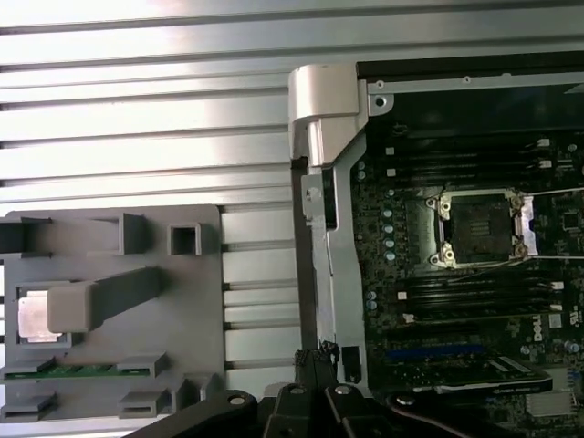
1. Kindly provide the distance between the surface at (408, 166) and the surface at (459, 338). Give it in mm. A rough figure will do. Format: JSON
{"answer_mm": 173}
2. Does the surface at (73, 187) appear deeper in the image than the surface at (526, 96)? Format: JSON
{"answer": true}
3. At what distance from the camera does the surface at (459, 338) appear? Give it in mm. A rough figure will do. Format: JSON
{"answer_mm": 347}
4. I'm checking: the surface at (483, 143) further than 500 mm from the camera? Format: JSON
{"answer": false}
